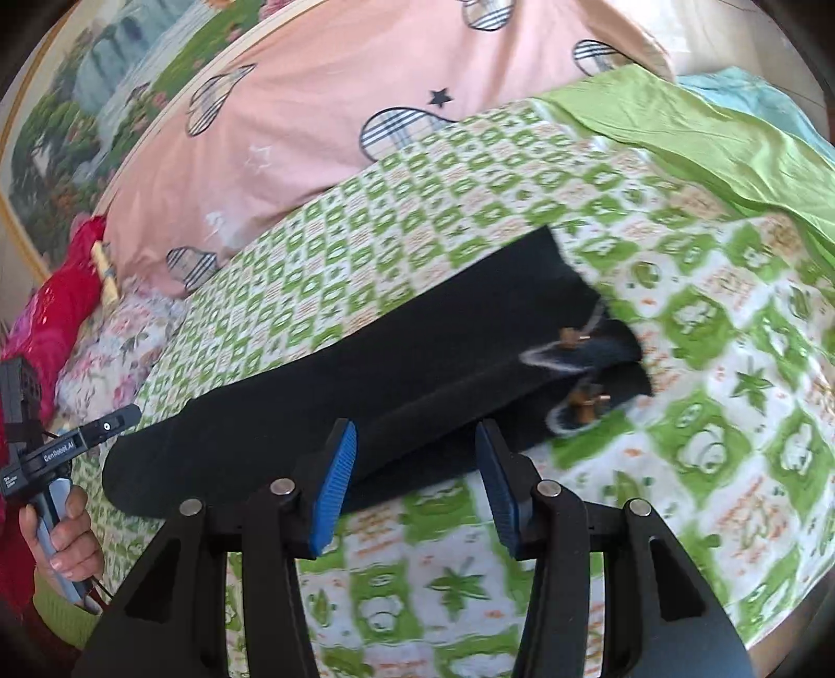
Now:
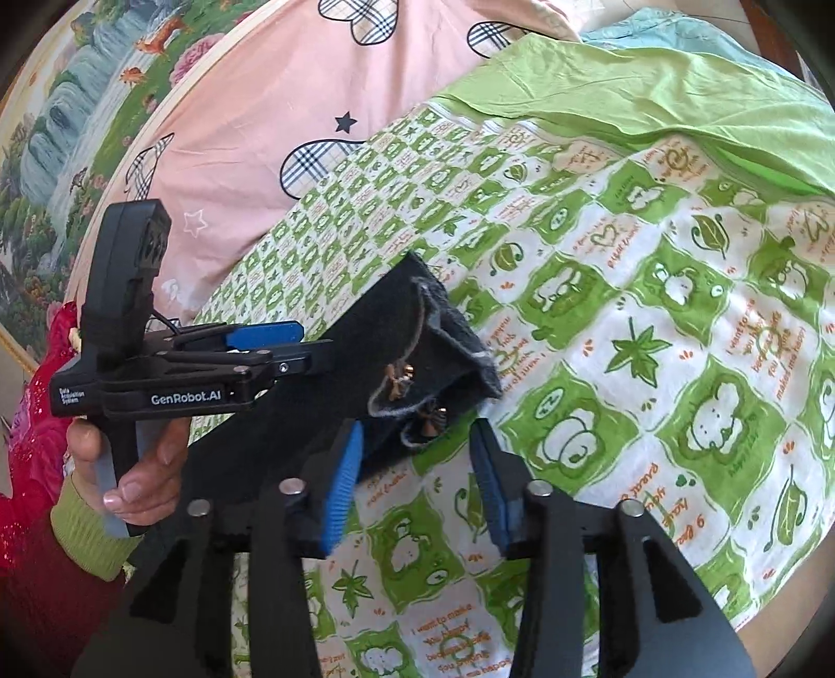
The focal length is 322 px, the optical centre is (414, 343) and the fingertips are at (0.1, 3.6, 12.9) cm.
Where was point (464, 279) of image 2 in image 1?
[597, 283]
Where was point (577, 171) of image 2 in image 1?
[692, 214]
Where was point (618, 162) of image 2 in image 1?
[739, 221]
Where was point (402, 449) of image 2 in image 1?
[541, 434]
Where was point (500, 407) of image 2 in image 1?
[648, 411]
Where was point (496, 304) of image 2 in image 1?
[636, 316]
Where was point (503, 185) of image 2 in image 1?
[622, 204]
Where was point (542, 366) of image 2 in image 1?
[683, 382]
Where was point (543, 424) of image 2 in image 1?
[683, 432]
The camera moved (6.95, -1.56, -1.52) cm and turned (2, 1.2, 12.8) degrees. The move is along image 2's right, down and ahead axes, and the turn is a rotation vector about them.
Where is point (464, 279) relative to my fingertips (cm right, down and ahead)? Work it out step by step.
Same point in image 1: (597, 283)
Lens distortion: too large to triangulate
Depth by eye ~ 18.9 cm
Right of the camera = (x - centre x) * depth / focal length = (464 - 414) * 18.9 / 322 = 2.9 cm
Down from the camera = (y - centre y) * depth / focal length = (279 - 343) * 18.9 / 322 = -3.8 cm
From the fingertips = (right, down, depth) - fingertips = (2.9, -3.8, 18.9) - (0.1, 3.6, 12.9) = (2.8, -7.4, 6.0) cm
Between the fingers? no
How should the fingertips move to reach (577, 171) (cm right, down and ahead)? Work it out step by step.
Same point in image 1: (692, 214)
Lens distortion: too large to triangulate
Depth by eye ~ 19.0 cm
Right of the camera ~ 12.1 cm
Down from the camera ~ -12.7 cm
From the fingertips = (right, down, depth) - fingertips = (12.1, -12.7, 19.0) - (0.1, 3.6, 12.9) = (12.0, -16.3, 6.1) cm
Between the fingers? no
